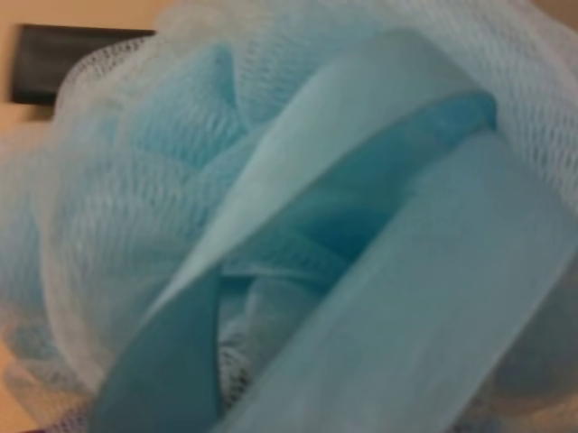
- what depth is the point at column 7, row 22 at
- 52.5 centimetres
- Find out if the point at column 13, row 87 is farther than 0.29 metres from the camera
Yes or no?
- Yes
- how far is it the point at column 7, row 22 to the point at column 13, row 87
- 9.3 centimetres
